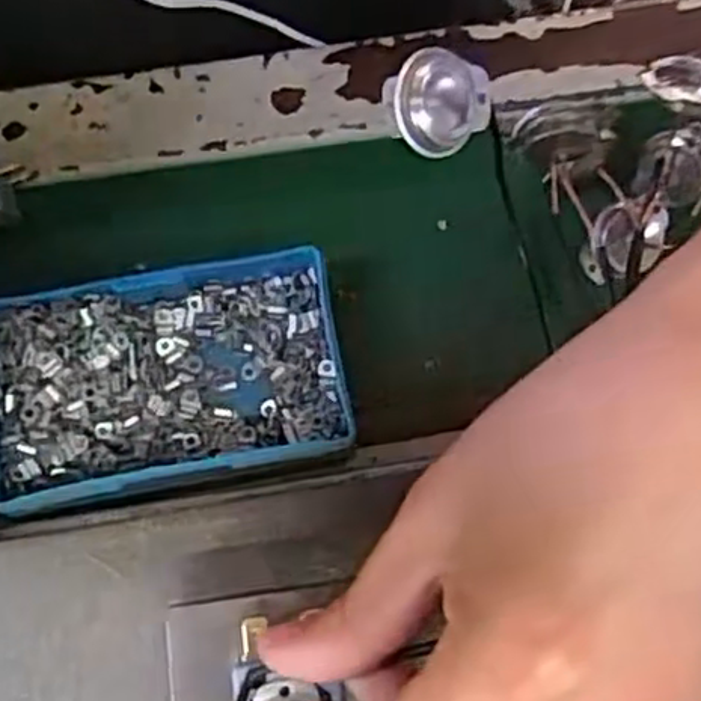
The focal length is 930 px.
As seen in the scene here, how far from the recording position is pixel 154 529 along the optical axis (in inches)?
11.14

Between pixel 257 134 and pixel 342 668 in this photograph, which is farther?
pixel 257 134

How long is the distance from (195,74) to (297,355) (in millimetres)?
116

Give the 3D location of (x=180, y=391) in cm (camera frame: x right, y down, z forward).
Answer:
(-5.8, 1.4, 31.7)

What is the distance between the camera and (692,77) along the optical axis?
300 millimetres

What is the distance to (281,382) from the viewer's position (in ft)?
1.04

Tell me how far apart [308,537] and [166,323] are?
0.298 feet

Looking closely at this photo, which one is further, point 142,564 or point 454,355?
point 454,355

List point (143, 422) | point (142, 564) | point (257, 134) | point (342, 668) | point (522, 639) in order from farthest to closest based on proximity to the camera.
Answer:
point (257, 134)
point (143, 422)
point (142, 564)
point (342, 668)
point (522, 639)

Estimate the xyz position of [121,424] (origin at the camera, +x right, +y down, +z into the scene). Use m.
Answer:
(-0.076, 0.025, 0.312)

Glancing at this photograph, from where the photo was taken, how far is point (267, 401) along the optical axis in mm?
315

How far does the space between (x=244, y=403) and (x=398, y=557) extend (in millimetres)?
122

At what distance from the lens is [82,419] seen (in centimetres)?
30.9

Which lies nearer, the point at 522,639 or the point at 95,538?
the point at 522,639

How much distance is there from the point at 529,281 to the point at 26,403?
6.83 inches

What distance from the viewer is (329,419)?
0.31 meters

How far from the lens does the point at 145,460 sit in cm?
30.7

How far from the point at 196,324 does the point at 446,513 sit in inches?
5.94

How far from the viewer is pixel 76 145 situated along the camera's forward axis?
1.131 feet

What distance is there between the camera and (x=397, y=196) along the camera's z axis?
1.155 feet

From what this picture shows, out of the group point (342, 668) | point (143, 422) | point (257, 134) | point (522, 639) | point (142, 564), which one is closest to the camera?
point (522, 639)

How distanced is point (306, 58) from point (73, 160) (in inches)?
3.70

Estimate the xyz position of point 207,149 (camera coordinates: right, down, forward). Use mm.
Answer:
(-52, -73, 345)
